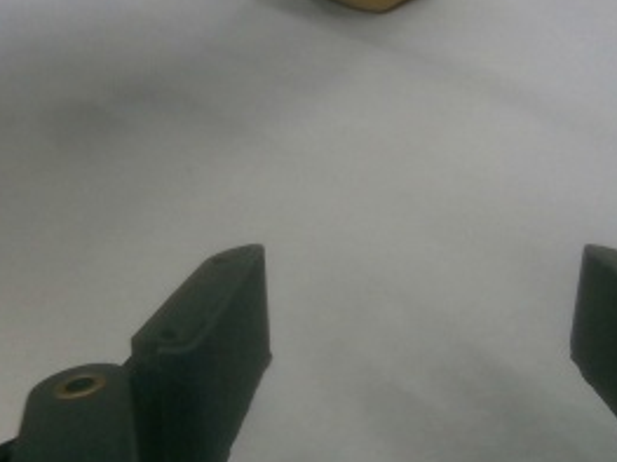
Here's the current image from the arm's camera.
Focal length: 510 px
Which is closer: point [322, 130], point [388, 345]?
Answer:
point [388, 345]
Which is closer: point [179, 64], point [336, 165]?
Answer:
point [336, 165]
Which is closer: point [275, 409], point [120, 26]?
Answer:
point [275, 409]
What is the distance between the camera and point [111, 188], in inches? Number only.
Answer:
7.6
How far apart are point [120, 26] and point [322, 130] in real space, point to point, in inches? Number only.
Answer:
5.6
